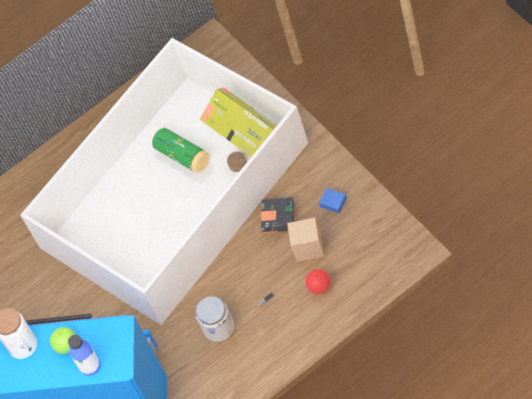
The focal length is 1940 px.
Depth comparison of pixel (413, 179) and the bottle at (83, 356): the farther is pixel (413, 179).
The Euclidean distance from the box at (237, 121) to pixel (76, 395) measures 83 cm.
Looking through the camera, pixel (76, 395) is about 431 cm away.
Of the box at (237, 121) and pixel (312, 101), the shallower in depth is the box at (237, 121).
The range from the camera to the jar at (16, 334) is 423 cm.
